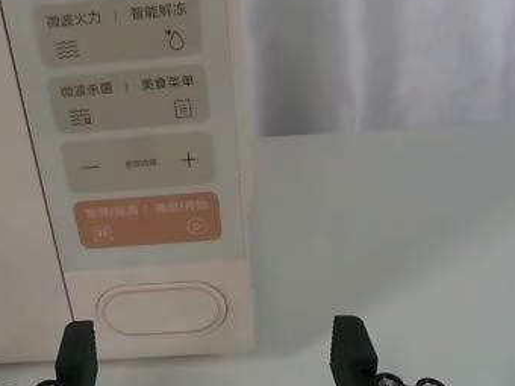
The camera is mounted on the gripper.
Please estimate the real-world length of the wide cream pill-shaped button located at <164, 309>, taking its longest visible dimension. In mm, please.
around 57 mm
